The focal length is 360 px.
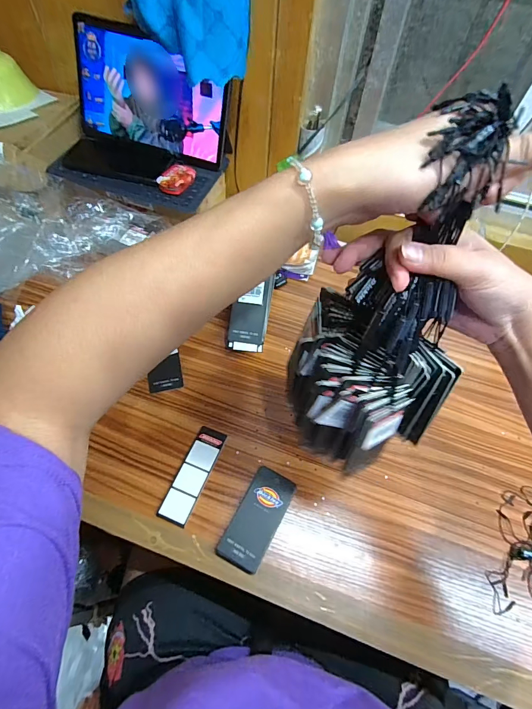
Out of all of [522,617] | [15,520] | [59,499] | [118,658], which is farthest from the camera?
[118,658]

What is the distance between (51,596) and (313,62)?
0.717 metres

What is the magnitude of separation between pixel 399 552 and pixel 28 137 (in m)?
0.818

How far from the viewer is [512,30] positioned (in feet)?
2.031

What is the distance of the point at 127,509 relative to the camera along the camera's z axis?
43.3 cm

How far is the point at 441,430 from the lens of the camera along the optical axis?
51.4cm

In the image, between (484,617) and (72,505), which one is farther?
(484,617)

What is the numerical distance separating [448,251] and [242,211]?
128mm

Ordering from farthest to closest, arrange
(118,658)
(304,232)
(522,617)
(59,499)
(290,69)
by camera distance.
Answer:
(290,69), (118,658), (522,617), (304,232), (59,499)

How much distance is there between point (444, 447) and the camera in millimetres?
503

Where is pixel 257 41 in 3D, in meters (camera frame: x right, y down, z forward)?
(-0.012, -0.460, 0.533)

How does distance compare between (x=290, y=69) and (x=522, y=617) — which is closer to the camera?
(x=522, y=617)

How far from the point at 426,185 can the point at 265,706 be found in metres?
0.330

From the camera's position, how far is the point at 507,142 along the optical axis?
182 mm

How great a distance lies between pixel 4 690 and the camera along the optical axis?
0.132 m

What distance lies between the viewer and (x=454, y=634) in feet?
1.295

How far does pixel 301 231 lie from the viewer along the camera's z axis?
200mm

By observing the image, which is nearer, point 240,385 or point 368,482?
point 368,482

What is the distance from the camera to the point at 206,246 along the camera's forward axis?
0.184 m

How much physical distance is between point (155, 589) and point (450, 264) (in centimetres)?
53.8

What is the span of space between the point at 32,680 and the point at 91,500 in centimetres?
31.4

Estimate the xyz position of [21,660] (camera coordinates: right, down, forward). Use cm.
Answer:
(-9.3, 11.7, 13.9)

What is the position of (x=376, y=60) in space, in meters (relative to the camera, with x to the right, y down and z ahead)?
(0.173, -0.458, 0.565)
